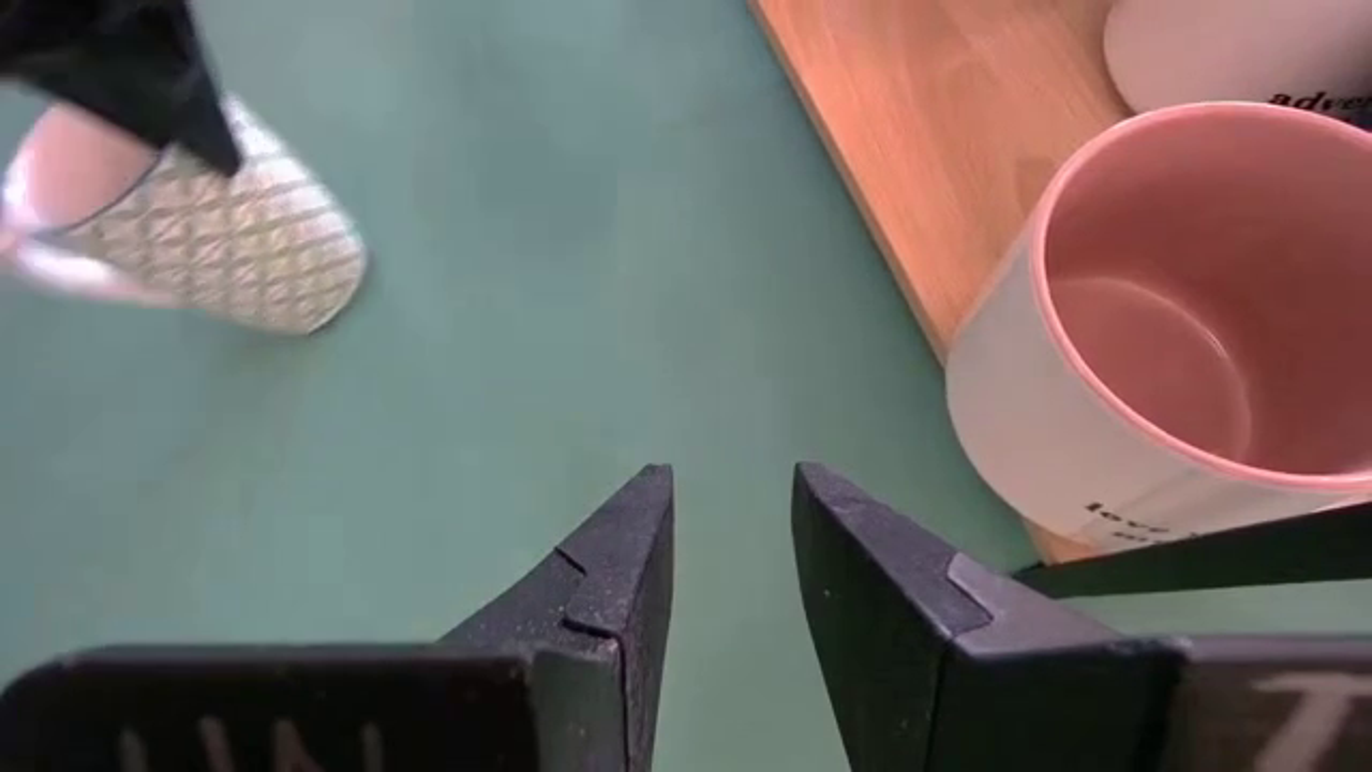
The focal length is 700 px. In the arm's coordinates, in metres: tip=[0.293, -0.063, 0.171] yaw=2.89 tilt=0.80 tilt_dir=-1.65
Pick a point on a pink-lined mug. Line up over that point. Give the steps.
Pink-lined mug: pixel (1160, 363)
Where the gripper would land: (787, 623)
Gap right in the picture ≈ 0.127 m
Gap up in the picture ≈ 0.073 m
Picture right, in the arm's axes = (cos(yaw), sin(yaw)) = (cos(2.89), sin(2.89)) = (-0.969, 0.249)
Picture up, in the arm's axes = (-sin(yaw), cos(yaw)) = (-0.249, -0.969)
Move = gap right * picture right + gap up * picture up = 0.127 * (-0.969, 0.249) + 0.073 * (-0.249, -0.969) = (-0.141, -0.039) m
Target = tip + move = (0.293, -0.063) + (-0.141, -0.039) = (0.152, -0.102) m
Length of the move = sqrt((-0.141)^2 + (-0.039)^2) = 0.146 m
Lined up before moving (within 0.02 m)? 0.146 >= 0.02, so no
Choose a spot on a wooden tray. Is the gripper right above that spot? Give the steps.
Wooden tray: pixel (955, 88)
Where the gripper would land: (787, 623)
Gap right in the picture ≈ 0.084 m
Gap up in the picture ≈ 0.211 m
Picture right, in the arm's axes = (cos(yaw), sin(yaw)) = (cos(2.89), sin(2.89)) = (-0.969, 0.249)
Picture up, in the arm's axes = (-sin(yaw), cos(yaw)) = (-0.249, -0.969)
Move = gap right * picture right + gap up * picture up = 0.084 * (-0.969, 0.249) + 0.211 * (-0.249, -0.969) = (-0.134, -0.184) m
Target = tip + move = (0.293, -0.063) + (-0.134, -0.184) = (0.159, -0.247) m
Length of the move = sqrt((-0.134)^2 + (-0.184)^2) = 0.228 m
Lined up (within 0.02 m)? 0.228 >= 0.02, so no
